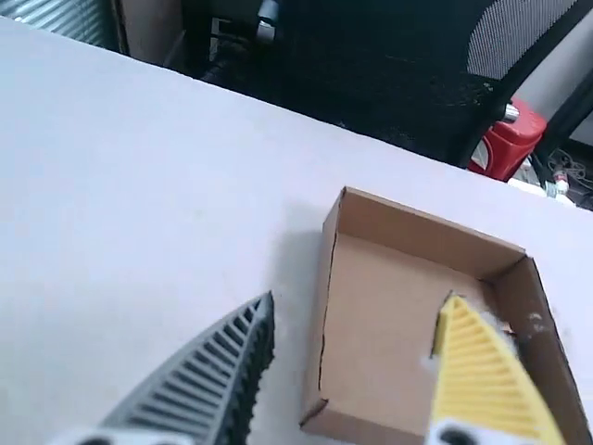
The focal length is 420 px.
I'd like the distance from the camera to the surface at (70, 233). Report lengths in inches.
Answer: 10.5in.
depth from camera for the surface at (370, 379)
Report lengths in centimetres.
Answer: 25.1cm.
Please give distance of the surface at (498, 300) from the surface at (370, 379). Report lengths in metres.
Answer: 0.136m.
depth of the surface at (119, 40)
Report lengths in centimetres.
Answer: 88.6cm.
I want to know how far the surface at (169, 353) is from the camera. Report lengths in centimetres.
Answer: 23.2cm.
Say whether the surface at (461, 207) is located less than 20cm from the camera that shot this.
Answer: No.
